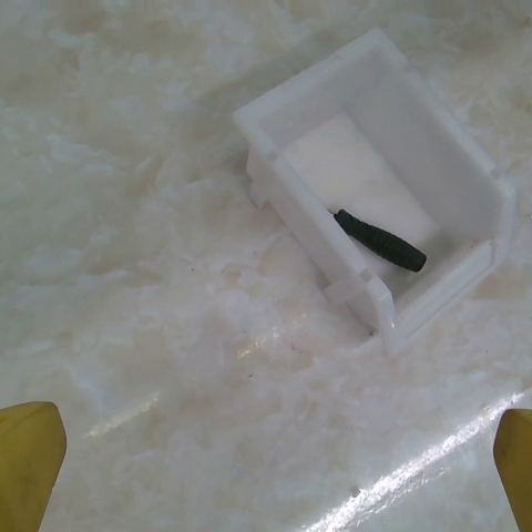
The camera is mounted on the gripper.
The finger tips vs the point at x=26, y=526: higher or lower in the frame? higher
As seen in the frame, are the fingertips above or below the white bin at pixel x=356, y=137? below
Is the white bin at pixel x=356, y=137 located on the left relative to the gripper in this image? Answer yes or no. no
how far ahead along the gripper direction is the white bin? approx. 29.7 centimetres
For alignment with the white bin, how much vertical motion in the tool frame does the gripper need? 1.3 centimetres up
